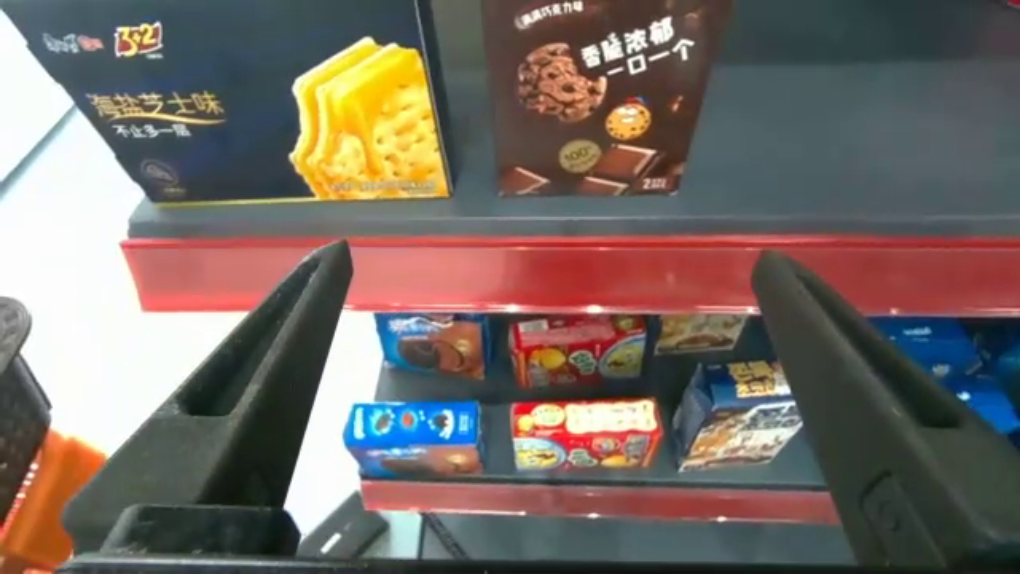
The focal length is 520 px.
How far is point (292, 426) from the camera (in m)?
0.09
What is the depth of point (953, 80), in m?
0.30
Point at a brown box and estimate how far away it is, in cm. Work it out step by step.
Position in the image: (596, 61)
Edge pixels: (493, 98), (702, 98)
Apparent size = 702 - 493 = 209 px
Actual size: about 8.5 cm
Depth = focal length * actual size / apparent size = 520 * 8.5 / 209 = 21.1 cm
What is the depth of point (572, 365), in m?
0.57
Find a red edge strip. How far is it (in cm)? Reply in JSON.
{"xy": [660, 503], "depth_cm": 53.1}
